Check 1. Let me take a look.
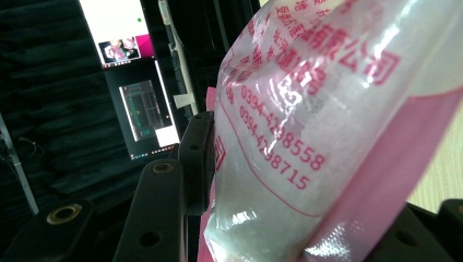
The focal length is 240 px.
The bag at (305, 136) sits 6 cm from the camera.
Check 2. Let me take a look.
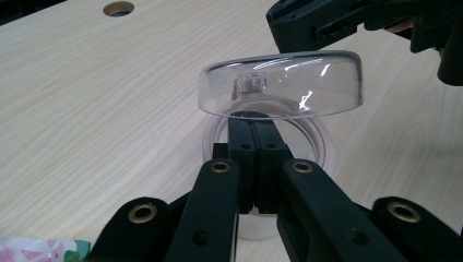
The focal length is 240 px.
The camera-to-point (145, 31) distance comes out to 35 cm.
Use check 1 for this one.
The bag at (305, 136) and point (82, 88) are 287 cm apart.
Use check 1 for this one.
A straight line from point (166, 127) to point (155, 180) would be 208 cm long.
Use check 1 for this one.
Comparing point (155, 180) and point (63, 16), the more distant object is point (63, 16).
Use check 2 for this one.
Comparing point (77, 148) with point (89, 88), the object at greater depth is point (89, 88).
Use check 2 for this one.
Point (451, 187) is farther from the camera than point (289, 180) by 16 cm.
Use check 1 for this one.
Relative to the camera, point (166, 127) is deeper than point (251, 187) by 201 cm.
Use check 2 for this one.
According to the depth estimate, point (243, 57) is 33 cm from the camera.
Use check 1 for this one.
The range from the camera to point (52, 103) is 242 cm.
